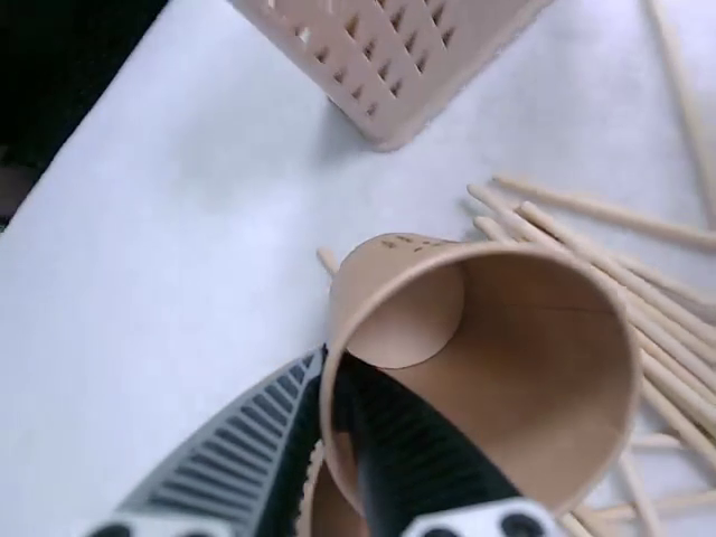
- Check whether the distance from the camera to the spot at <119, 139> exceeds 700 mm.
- no
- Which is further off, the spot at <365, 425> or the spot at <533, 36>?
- the spot at <533, 36>
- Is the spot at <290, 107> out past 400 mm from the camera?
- no
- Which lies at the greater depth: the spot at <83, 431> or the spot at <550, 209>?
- the spot at <83, 431>
